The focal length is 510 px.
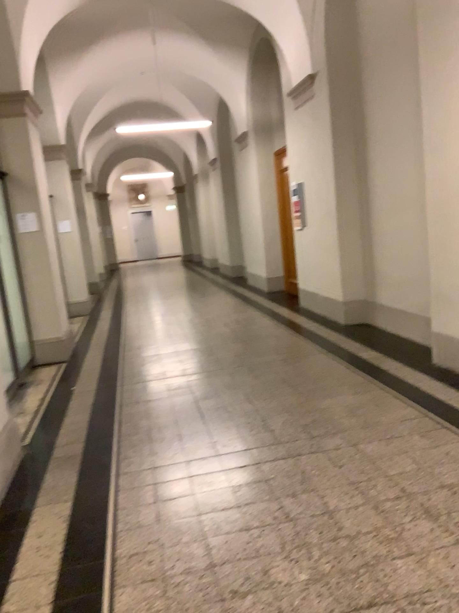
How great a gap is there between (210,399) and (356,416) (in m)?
1.19

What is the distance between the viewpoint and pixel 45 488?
292 cm

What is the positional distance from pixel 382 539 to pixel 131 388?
2837 mm

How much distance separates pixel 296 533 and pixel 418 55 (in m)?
3.83

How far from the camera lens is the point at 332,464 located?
2.87 meters

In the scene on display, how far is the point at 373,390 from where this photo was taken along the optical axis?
395 cm

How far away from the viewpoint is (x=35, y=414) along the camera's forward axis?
4.08 m

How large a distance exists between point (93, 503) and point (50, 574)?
0.55 metres

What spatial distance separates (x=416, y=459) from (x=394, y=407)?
780mm

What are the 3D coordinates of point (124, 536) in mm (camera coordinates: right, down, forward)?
(-486, 1104, 2385)

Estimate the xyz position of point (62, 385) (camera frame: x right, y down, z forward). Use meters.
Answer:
(-1.57, 0.81, 4.83)

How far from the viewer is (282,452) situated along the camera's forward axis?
122 inches

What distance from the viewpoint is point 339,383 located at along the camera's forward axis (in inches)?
165

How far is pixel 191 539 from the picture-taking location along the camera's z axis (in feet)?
7.59

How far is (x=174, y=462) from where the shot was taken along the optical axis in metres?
3.09

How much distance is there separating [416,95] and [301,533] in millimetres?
3853

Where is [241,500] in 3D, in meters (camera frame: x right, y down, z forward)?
(0.07, 1.02, 2.60)

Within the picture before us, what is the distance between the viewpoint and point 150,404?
162 inches
